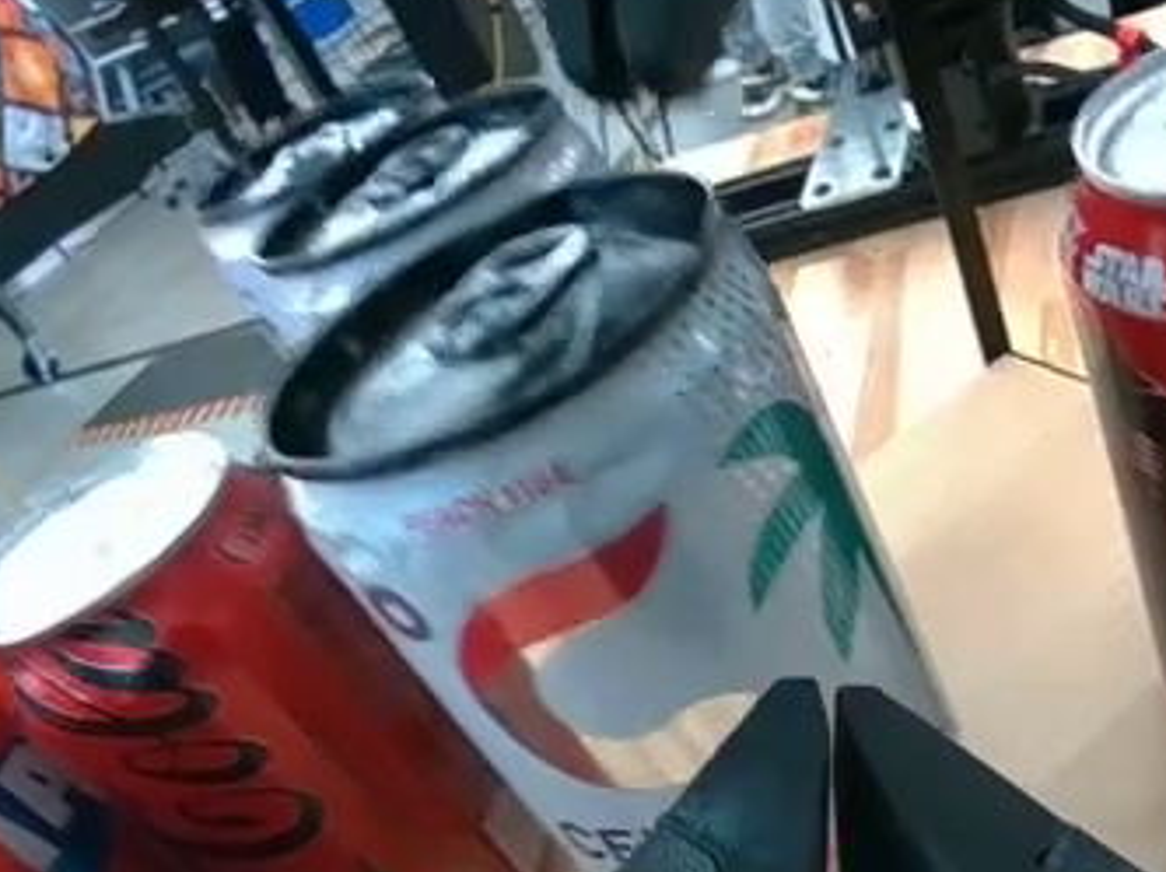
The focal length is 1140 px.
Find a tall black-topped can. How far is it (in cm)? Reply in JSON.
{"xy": [477, 155], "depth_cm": 16.8}
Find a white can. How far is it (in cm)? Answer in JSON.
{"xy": [554, 450], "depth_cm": 11.3}
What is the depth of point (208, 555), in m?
0.19
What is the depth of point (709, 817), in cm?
7.6
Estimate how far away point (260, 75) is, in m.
4.21
